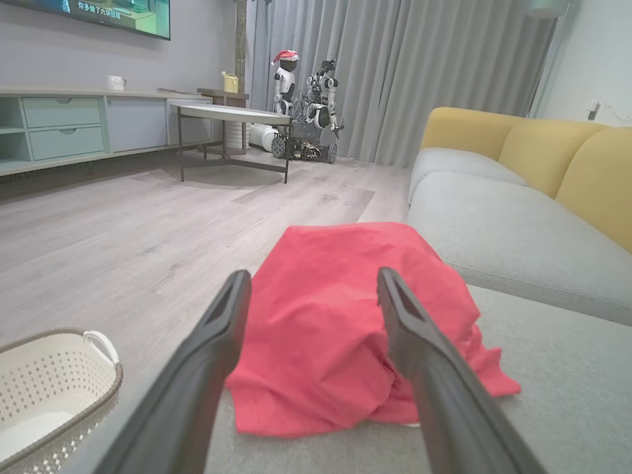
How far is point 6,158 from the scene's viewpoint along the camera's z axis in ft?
4.883

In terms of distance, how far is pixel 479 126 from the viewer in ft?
8.496

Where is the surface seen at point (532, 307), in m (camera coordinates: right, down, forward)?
(0.302, 0.099, 0.443)

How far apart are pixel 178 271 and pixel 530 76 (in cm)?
361.4

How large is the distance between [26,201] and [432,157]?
226.3cm

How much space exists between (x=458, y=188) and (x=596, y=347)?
890mm

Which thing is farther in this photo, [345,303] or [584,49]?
[584,49]

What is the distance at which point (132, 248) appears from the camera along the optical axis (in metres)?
1.212

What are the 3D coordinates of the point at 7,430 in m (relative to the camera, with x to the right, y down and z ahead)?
(-0.557, 0.348, 0.526)

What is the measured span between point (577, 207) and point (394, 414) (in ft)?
4.605

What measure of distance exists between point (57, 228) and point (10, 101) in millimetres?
670

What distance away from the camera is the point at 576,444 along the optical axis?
0.790ft

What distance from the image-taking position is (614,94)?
5.696 ft

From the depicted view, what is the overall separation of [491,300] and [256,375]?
353 millimetres

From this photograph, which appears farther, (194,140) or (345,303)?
(194,140)

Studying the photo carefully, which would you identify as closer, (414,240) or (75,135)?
(414,240)

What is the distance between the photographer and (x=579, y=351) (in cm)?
34.9

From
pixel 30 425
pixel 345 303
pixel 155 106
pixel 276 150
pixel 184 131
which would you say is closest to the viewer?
pixel 345 303

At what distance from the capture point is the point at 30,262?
3.409ft

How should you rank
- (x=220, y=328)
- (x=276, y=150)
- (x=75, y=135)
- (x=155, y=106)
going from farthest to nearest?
(x=276, y=150) > (x=155, y=106) > (x=75, y=135) > (x=220, y=328)

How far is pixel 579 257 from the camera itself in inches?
26.78

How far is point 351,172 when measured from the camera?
3.031 metres

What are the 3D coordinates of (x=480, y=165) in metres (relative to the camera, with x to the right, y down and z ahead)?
(0.970, -0.422, 1.918)
